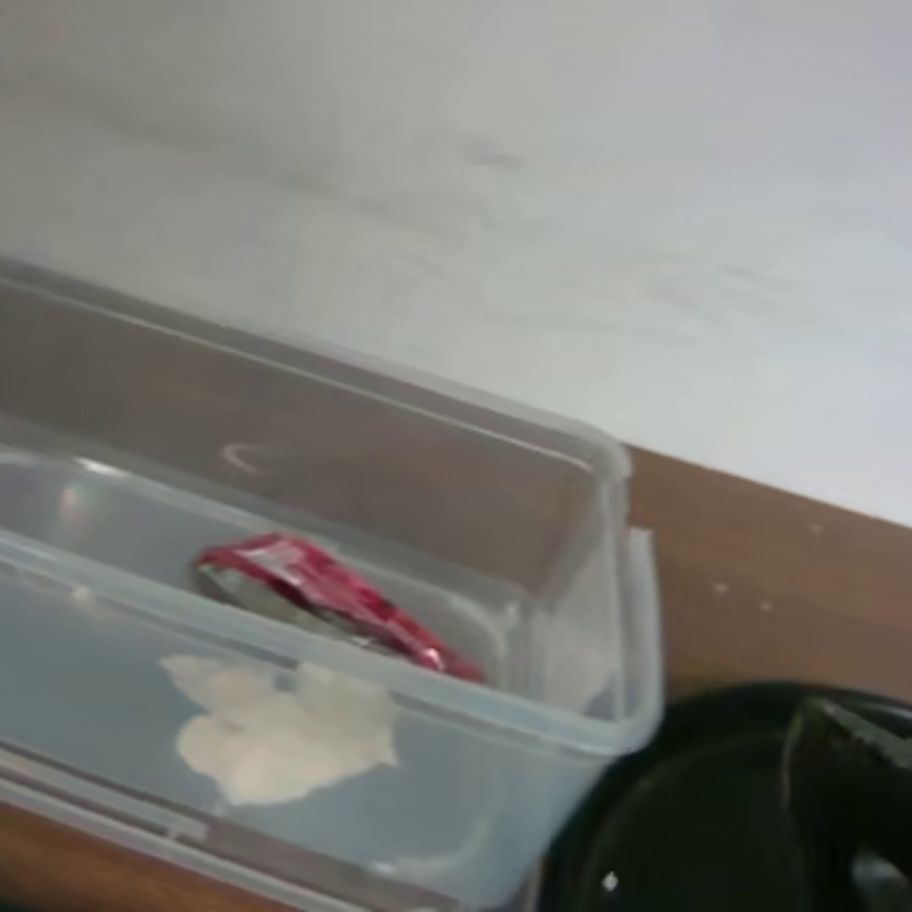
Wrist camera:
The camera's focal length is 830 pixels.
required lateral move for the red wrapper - left
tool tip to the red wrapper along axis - 0.257 m
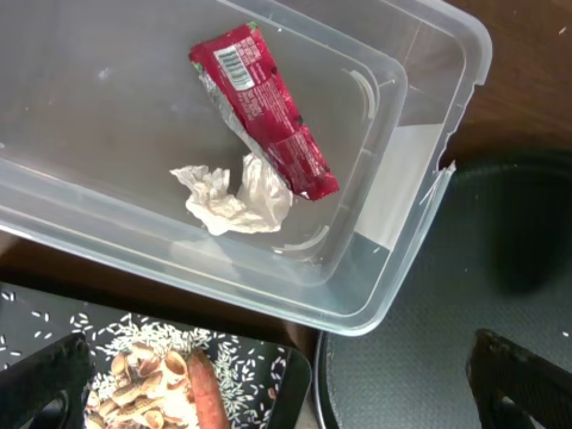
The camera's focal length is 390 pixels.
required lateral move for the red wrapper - left
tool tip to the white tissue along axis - 0.175 m
